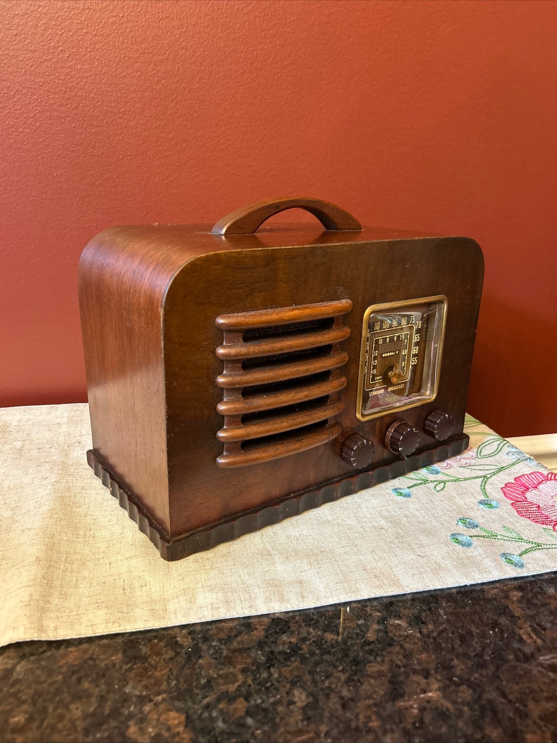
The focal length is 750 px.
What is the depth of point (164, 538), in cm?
51.1
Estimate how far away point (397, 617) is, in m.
0.48
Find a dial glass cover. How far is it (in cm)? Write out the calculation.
Location: (400, 355)
Edges: (374, 416), (424, 297)
Span in pixels = sqrt((424 - 374)^2 + (416 - 297)^2) = 129 px
Real span ≈ 10.3 cm
Depth = focal length * real span / span in pixels = 750 * 10.3 / 129 = 59.9 cm
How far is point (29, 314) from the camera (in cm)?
72.0
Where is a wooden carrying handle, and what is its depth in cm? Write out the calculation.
Location: (273, 207)
Edges: (219, 219), (351, 214)
Span in pixels = sqrt((351 - 219)^2 + (219 - 214)^2) = 132 px
Real span ≈ 9.8 cm
Depth = focal length * real span / span in pixels = 750 * 9.8 / 132 = 55.7 cm
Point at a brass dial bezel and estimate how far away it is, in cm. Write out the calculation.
Location: (363, 354)
Edges: (375, 417), (421, 297)
Span in pixels = sqrt((421 - 375)^2 + (417 - 297)^2) = 129 px
Real span ≈ 10.1 cm
Depth = focal length * real span / span in pixels = 750 * 10.1 / 129 = 58.7 cm
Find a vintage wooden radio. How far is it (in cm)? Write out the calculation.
Location: (270, 365)
Edges: (91, 412), (477, 311)
Span in pixels = sqrt((477 - 91)^2 + (412 - 311)^2) = 399 px
Real span ≈ 28.5 cm
Depth = focal length * real span / span in pixels = 750 * 28.5 / 399 = 53.6 cm
